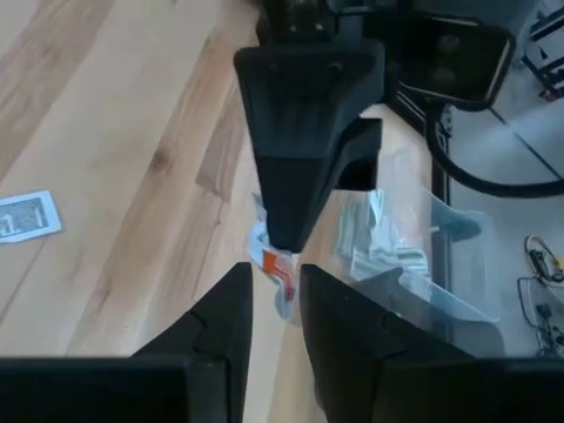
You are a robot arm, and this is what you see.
How far forward along the gripper's axis does the white printed packet at x=2, y=221 sit relative to the gripper's fingertips?
[A] 0.087 m
[B] 0.139 m
[C] 0.222 m
[D] 0.055 m
-> B
Which way to the white printed packet at x=2, y=221 from the tool tip, left or right?
[A] left
[B] right
-> A
